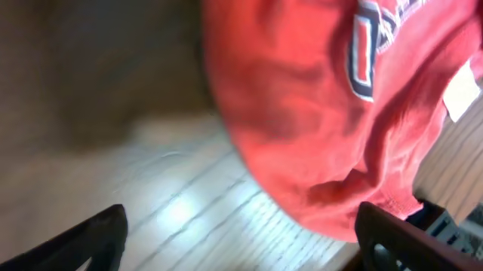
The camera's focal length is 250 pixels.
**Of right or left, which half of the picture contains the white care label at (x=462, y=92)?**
right

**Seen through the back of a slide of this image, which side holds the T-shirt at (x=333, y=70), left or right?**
left

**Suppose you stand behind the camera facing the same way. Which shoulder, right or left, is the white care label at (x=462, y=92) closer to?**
right

